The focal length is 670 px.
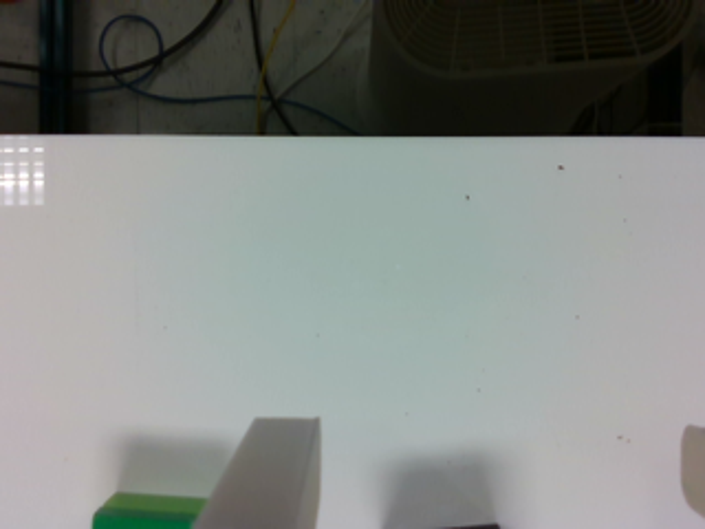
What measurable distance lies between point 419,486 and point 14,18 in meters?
1.320

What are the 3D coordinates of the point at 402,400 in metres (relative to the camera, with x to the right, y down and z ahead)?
(0.023, 0.067, 0.329)

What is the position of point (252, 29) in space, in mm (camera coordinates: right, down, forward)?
(-198, -454, 1323)

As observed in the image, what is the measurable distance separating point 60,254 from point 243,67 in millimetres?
1067

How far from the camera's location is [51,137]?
0.327m

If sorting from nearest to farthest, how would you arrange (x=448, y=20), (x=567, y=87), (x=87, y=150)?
(x=87, y=150) → (x=448, y=20) → (x=567, y=87)

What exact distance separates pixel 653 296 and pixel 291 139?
0.190 metres

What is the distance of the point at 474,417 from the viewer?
0.329 m

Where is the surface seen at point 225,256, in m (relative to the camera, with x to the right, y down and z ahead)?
(-0.062, -0.003, 0.328)

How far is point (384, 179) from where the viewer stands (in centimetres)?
32.8

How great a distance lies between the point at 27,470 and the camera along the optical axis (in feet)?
1.082

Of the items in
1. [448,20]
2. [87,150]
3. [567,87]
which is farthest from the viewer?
[567,87]

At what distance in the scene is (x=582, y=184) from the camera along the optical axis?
0.328m

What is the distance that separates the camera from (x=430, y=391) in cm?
32.9

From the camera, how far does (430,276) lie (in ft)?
1.078

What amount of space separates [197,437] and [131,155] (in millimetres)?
140

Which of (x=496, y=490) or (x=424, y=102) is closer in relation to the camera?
(x=496, y=490)

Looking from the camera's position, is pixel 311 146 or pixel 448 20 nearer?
pixel 311 146

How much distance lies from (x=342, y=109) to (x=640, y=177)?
3.418 feet

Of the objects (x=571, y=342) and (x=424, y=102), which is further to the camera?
(x=424, y=102)

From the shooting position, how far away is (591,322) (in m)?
0.329

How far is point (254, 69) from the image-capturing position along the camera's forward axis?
1.324m

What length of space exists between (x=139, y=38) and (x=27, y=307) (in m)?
1.122
